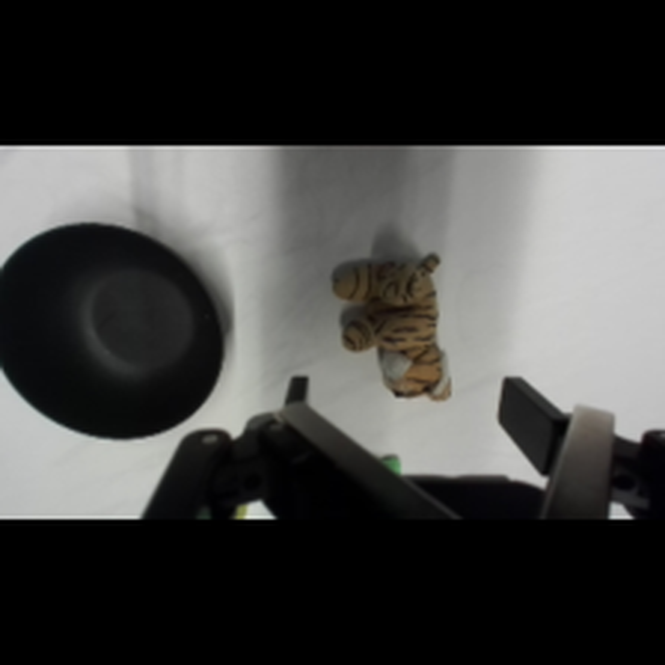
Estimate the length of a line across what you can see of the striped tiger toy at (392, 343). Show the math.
True span: about 13.4 cm
Edge pixels: (384, 255), (397, 397)
Apparent span = sqrt((397 - 384)^2 + (397 - 255)^2) = 143 px
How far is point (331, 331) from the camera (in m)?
0.35
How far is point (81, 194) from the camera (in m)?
0.30
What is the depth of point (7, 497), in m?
0.38
